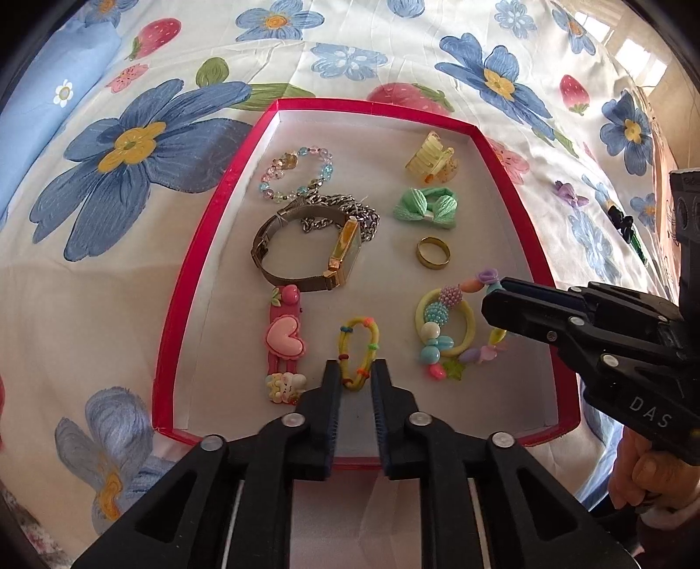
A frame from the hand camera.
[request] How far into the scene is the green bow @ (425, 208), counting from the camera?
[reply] 16.8 cm
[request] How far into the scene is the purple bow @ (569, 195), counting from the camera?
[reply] 23.4 cm
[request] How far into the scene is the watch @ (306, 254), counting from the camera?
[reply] 15.9 cm
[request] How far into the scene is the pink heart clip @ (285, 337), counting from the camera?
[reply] 12.4 cm
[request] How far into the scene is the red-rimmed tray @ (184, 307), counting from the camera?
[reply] 11.5 cm
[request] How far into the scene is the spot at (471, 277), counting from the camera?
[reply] 16.5 cm
